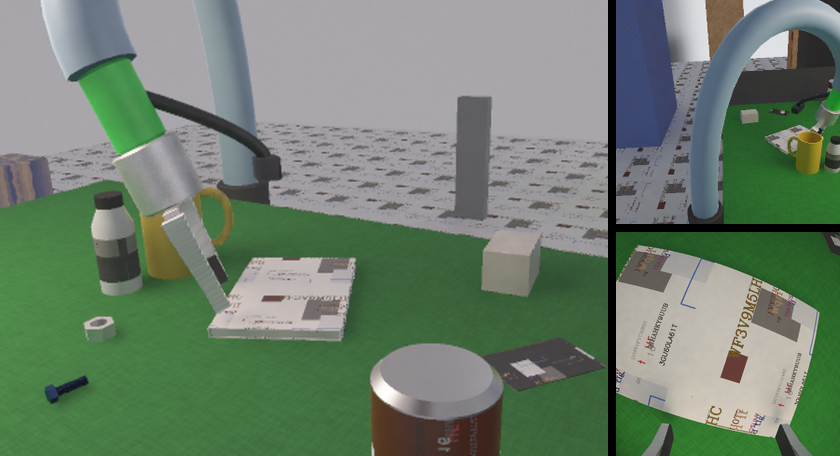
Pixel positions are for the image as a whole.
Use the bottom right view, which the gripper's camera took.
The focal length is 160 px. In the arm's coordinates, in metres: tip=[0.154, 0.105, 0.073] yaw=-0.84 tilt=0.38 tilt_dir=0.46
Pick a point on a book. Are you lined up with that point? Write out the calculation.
Book: pixel (703, 343)
Spot straight below the gripper: (722, 424)
Offset right in the picture ~ -0.017 m
Offset up in the picture ~ 0.065 m
Picture right, in the arm's axes = (cos(yaw), sin(yaw)) = (cos(-0.84), sin(-0.84)) = (0.667, -0.745)
Picture up, in the arm's axes = (-sin(yaw), cos(yaw)) = (0.745, 0.667)
Move = offset right * picture right + offset up * picture up = -0.017 * (0.667, -0.745) + 0.065 * (0.745, 0.667) = (0.037, 0.056) m
New position = tip + move = (0.154, 0.105) + (0.037, 0.056) = (0.191, 0.161) m
Distance to move = sqrt(0.037**2 + 0.056**2) = 0.067 m
Lined up (within 0.02 m)? 0.067 >= 0.02, so no
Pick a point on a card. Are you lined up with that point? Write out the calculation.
Card: pixel (831, 235)
Spot straight below the gripper: (722, 424)
Offset right in the picture ~ 0.161 m
Offset up in the picture ~ 0.246 m
Picture right, in the arm's axes = (cos(yaw), sin(yaw)) = (cos(-0.84), sin(-0.84)) = (0.667, -0.745)
Picture up, in the arm's axes = (-sin(yaw), cos(yaw)) = (0.745, 0.667)
Move = offset right * picture right + offset up * picture up = 0.161 * (0.667, -0.745) + 0.246 * (0.745, 0.667) = (0.291, 0.044) m
New position = tip + move = (0.154, 0.105) + (0.291, 0.044) = (0.445, 0.149) m
Distance to move = sqrt(0.291**2 + 0.044**2) = 0.294 m
Lined up (within 0.02 m)? 0.294 >= 0.02, so no
